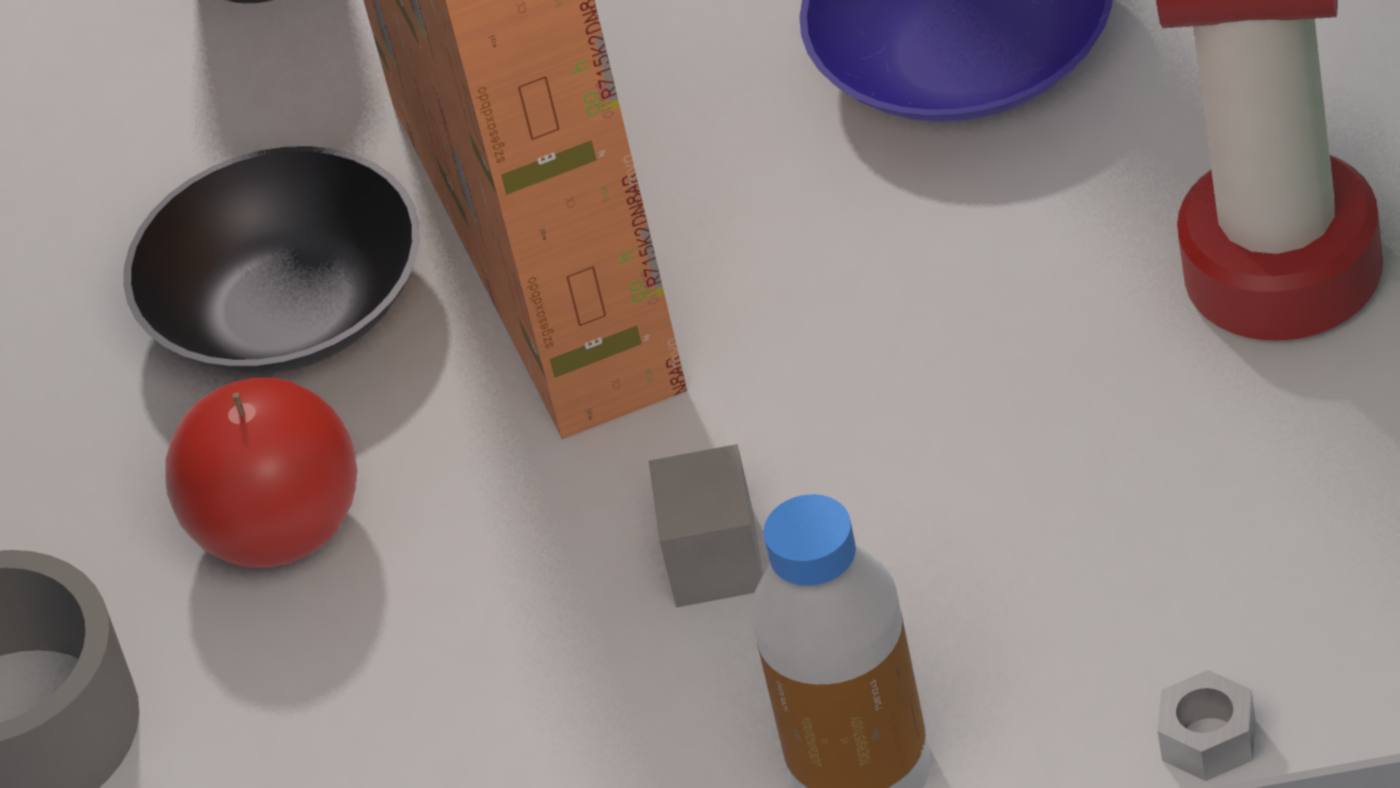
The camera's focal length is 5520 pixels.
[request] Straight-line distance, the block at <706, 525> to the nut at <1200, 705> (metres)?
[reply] It comes to 0.19 meters.
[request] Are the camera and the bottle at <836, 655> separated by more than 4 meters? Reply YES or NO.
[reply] NO.
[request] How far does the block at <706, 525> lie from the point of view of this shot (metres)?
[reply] Somewhere near 2.01 meters.
